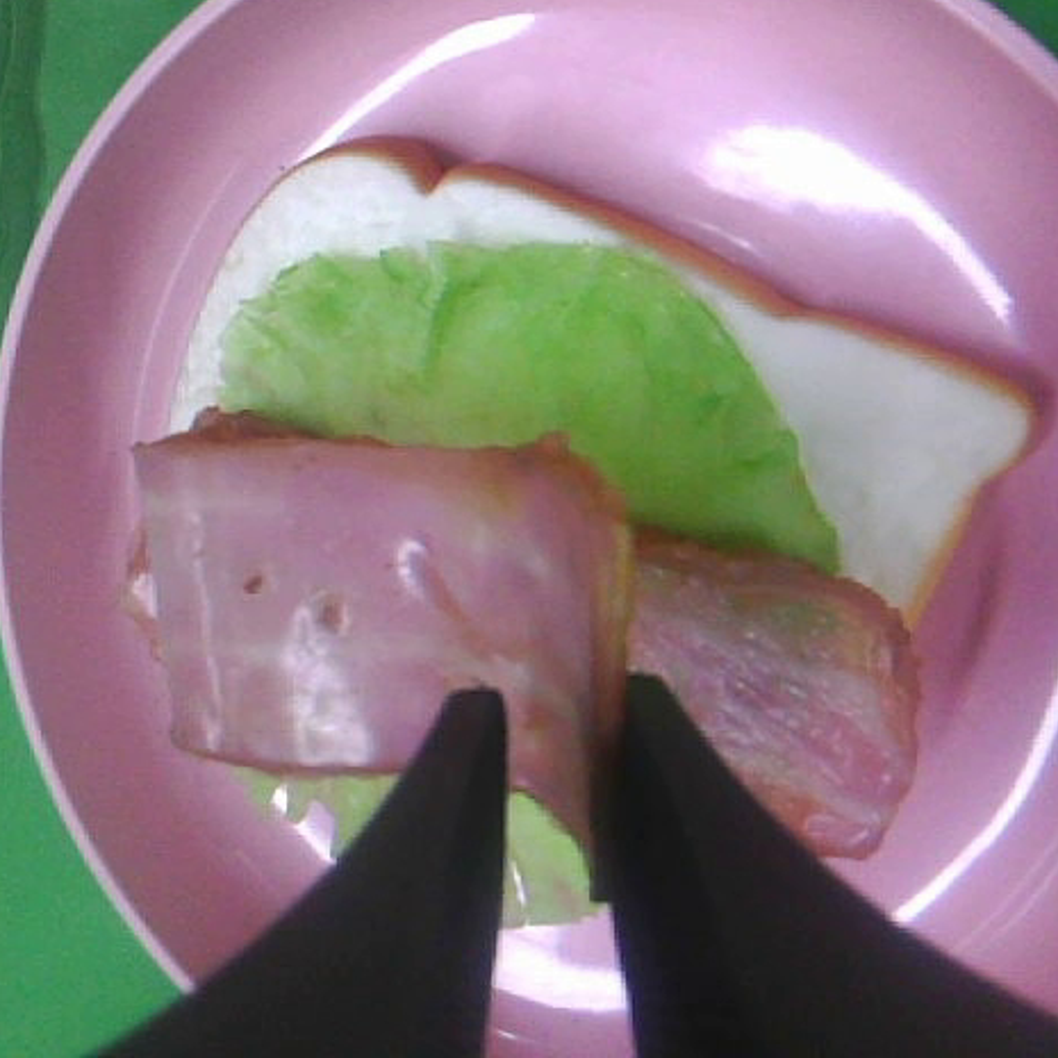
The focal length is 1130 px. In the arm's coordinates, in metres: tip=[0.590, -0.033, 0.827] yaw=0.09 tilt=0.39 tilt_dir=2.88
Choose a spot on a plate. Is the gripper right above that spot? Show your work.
Plate: at (849, 130)
Going straight down, the gripper lands at: (538, 765)
Offset right in the image ≈ 0.020 m
Offset up in the image ≈ 0.069 m
Image right, in the arm's axes = (cos(yaw), sin(yaw)) = (cos(0.09), sin(0.09)) = (0.996, 0.090)
Image up, in the arm's axes = (-sin(yaw), cos(yaw)) = (-0.090, 0.996)
Move = offset right × image right + offset up × image up = 0.020 × (0.996, 0.090) + 0.069 × (-0.090, 0.996) = (0.014, 0.071) m
Target = tip + move = (0.590, -0.033) + (0.014, 0.071) = (0.604, 0.038) m
Distance to move = √(0.014² + 0.071²) = 0.072 m
Lined up (within 0.02 m)? 0.072 ≥ 0.02, so no
